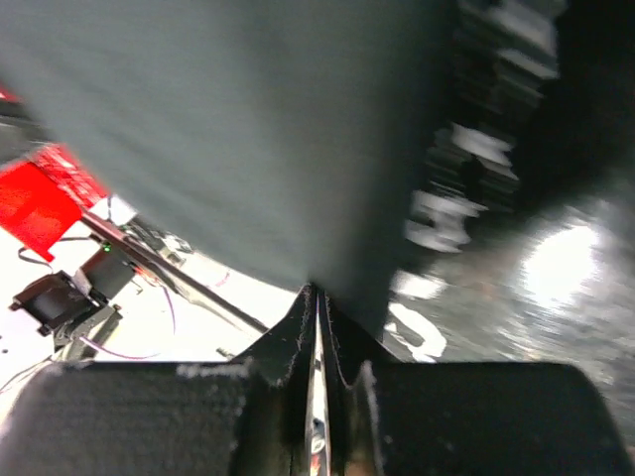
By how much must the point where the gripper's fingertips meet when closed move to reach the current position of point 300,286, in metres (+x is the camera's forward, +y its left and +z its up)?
(0.016, 0.007, 0.001)

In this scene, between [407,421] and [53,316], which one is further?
[53,316]

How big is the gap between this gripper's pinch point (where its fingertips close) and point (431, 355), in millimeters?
53

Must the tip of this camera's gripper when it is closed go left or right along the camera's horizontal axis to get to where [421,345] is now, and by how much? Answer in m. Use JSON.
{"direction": "right", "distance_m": 0.041}

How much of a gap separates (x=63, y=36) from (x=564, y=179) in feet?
0.482

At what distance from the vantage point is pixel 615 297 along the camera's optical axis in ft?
0.244

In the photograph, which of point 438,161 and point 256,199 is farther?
point 256,199

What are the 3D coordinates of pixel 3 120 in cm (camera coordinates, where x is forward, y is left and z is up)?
(18.7, 15.5, 5.9)

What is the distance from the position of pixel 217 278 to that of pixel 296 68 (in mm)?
287

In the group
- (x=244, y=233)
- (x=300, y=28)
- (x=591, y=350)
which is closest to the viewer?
(x=300, y=28)

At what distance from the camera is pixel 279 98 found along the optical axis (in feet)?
0.279

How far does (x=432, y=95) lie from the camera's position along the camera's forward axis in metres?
0.064

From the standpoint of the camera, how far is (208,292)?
0.411 meters

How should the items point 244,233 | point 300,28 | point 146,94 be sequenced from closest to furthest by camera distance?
point 300,28 < point 146,94 < point 244,233

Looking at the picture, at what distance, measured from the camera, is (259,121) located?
0.096 metres

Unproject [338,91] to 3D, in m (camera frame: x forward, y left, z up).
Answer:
(0.074, -0.003, 0.029)

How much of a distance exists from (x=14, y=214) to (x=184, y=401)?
554mm

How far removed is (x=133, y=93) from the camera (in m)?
0.125

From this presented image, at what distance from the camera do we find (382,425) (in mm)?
31

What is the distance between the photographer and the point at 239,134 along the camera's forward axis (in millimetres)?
105

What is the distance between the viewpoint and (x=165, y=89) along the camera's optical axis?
11.1 centimetres

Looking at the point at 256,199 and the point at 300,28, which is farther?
the point at 256,199

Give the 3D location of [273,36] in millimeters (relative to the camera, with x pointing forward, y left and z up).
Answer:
(72, 9, 38)

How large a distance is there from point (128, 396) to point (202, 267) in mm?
324

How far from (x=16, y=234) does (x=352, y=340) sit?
528 millimetres

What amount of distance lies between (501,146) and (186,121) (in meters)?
0.092

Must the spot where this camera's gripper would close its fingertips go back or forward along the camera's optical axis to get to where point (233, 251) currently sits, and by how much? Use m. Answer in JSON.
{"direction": "forward", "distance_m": 0.042}
